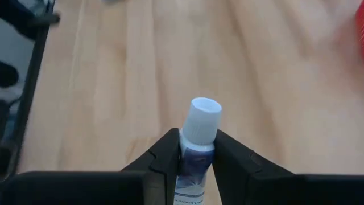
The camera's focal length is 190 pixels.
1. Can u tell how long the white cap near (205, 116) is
Around 24 millimeters.
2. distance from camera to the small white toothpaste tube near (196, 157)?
Around 86 millimeters.
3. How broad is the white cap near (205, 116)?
Around 16 millimeters.
